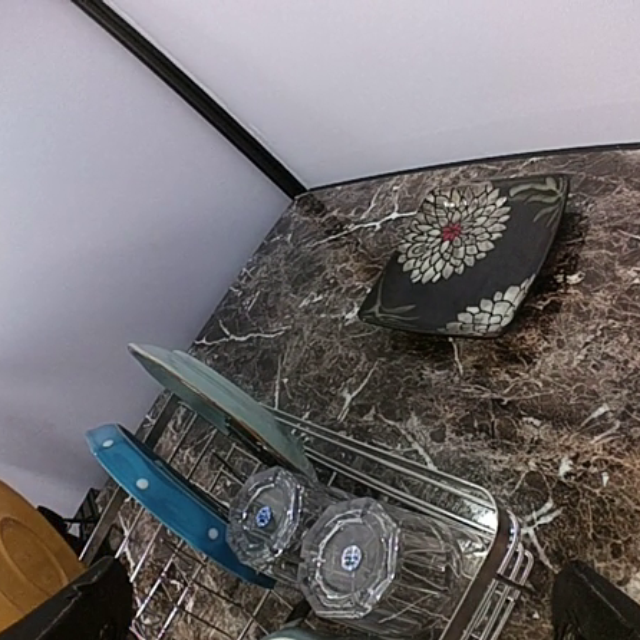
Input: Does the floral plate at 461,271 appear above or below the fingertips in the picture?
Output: In the picture, the floral plate at 461,271 is above the fingertips.
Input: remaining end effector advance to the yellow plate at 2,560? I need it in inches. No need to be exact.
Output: That'd be 4 inches.
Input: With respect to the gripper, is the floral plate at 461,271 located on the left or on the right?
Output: Hmm, right.
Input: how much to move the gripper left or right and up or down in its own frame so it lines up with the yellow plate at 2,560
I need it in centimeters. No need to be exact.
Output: Move 21 centimeters left and 13 centimeters down.
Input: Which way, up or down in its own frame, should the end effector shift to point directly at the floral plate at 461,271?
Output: It's down.
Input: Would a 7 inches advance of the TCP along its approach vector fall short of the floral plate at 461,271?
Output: yes
